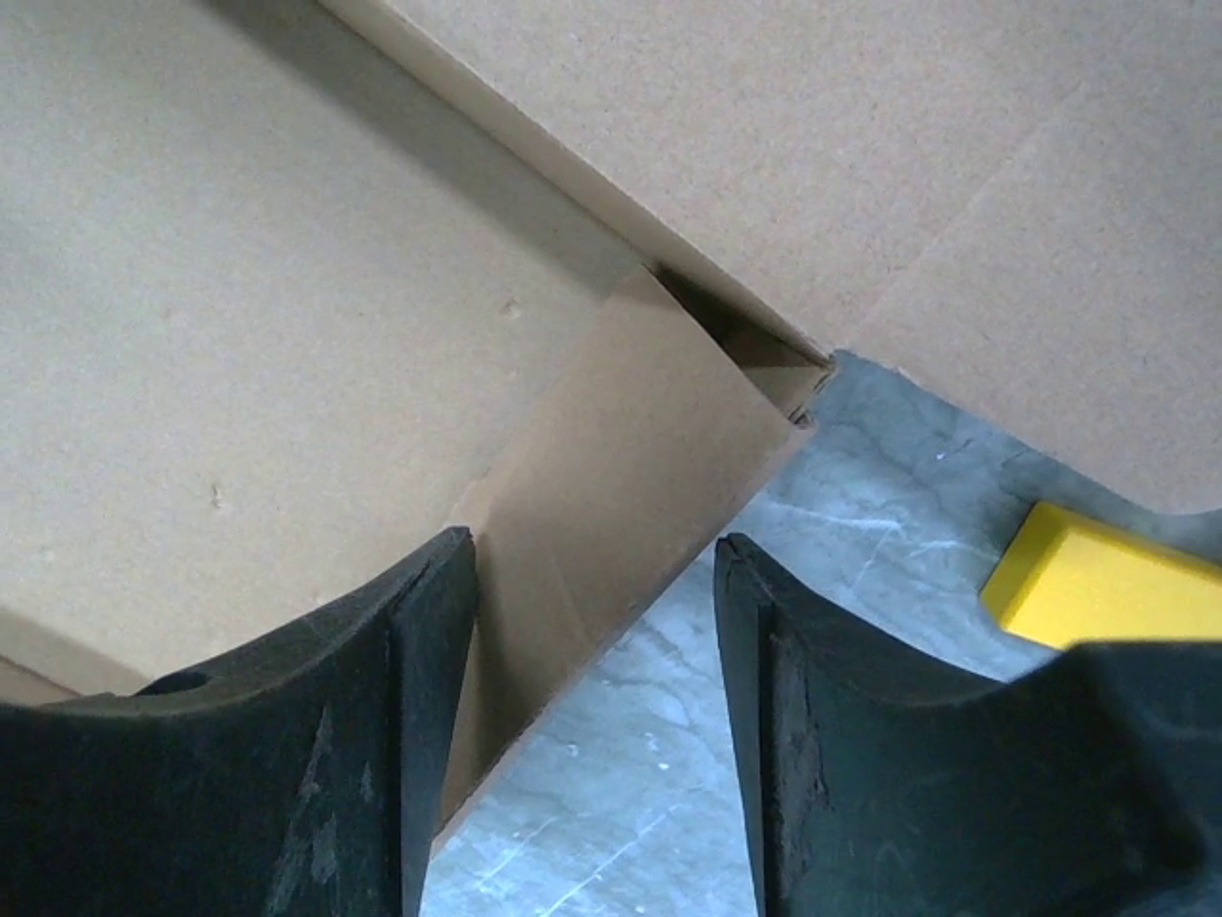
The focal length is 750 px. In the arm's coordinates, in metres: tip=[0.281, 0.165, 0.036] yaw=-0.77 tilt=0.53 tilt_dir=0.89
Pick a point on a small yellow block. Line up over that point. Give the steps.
Small yellow block: pixel (1075, 577)
Where the gripper would land: (609, 537)
Gap right in the image ≈ 0.102 m
Gap up in the image ≈ -0.015 m
Image right, in the arm's axes = (cos(yaw), sin(yaw)) = (cos(-0.77), sin(-0.77)) = (0.718, -0.696)
Image up, in the arm's axes = (-sin(yaw), cos(yaw)) = (0.696, 0.718)
Move = gap right * image right + gap up * image up = 0.102 * (0.718, -0.696) + (-0.015) * (0.696, 0.718) = (0.063, -0.082) m
Target = tip + move = (0.281, 0.165) + (0.063, -0.082) = (0.344, 0.083) m
Length of the move = sqrt(0.063^2 + (-0.082)^2) = 0.103 m
Lined up before the move (within 0.02 m)? 0.103 >= 0.02, so no
